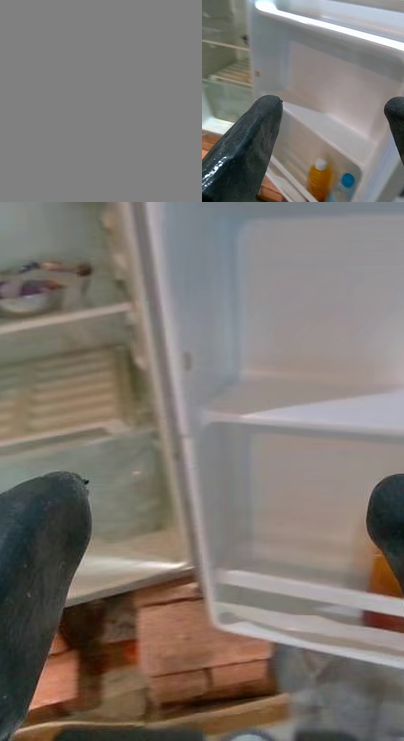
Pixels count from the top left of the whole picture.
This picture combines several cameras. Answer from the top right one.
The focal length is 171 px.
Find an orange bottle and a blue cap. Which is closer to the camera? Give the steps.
Orange bottle: at (318, 178), depth: about 44.2 cm
Blue cap: at (347, 180), depth: about 38.4 cm
Compare the depths: 38.4 < 44.2
Closer to the camera: blue cap
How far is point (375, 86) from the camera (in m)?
0.295
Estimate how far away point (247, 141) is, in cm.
6.1
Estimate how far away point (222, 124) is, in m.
0.838
